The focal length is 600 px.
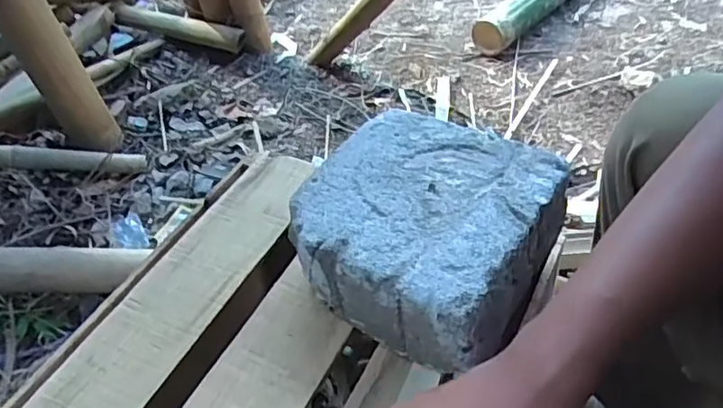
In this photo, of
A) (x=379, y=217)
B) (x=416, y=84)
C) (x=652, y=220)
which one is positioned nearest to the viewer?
(x=652, y=220)

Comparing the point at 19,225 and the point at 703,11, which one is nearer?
the point at 19,225

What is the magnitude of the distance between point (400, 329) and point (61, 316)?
2.436 ft

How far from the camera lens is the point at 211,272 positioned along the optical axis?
58.3 cm

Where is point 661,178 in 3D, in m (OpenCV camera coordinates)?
(0.173, -0.015, 0.348)

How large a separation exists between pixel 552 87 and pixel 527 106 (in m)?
0.10

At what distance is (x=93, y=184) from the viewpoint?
3.983 ft

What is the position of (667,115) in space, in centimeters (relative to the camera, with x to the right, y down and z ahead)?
(22.2, -6.4, 43.7)

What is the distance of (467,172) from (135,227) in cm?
81.2

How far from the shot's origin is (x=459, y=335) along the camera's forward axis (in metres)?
0.42

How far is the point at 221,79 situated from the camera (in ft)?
4.73

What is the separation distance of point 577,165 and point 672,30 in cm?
56.3

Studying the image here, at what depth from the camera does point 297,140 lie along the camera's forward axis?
128.3cm

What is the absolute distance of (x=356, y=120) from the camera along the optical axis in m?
1.32

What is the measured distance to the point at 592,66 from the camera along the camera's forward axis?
4.538ft

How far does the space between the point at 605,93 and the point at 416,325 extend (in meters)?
1.05

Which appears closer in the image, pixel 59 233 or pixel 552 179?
pixel 552 179

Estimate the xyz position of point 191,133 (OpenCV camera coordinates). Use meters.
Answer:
(-0.374, -0.156, 1.324)

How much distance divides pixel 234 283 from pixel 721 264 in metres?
0.40

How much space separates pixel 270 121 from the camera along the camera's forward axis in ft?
4.36

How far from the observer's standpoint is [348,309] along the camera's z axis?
0.49m

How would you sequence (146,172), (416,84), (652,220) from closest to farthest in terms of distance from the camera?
(652,220), (146,172), (416,84)

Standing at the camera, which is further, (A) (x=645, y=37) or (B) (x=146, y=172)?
(A) (x=645, y=37)
